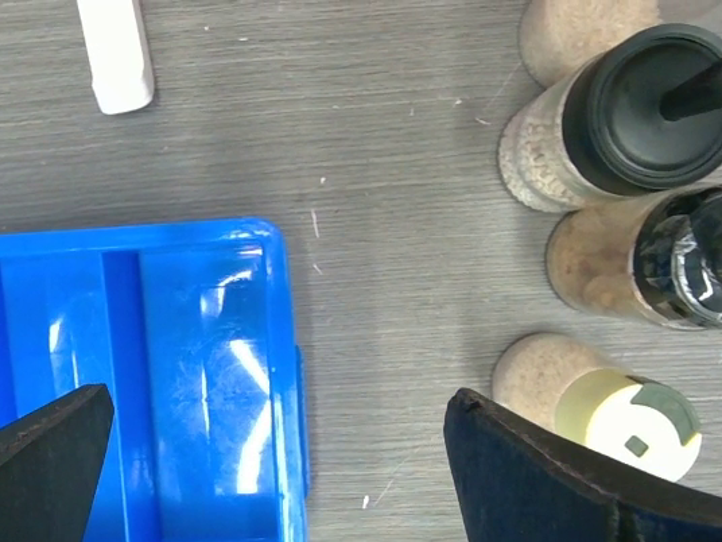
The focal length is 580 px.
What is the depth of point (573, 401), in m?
0.258
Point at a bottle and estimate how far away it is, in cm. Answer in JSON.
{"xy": [688, 259], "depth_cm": 22.5}
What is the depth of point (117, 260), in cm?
30.8
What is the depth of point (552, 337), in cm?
32.6
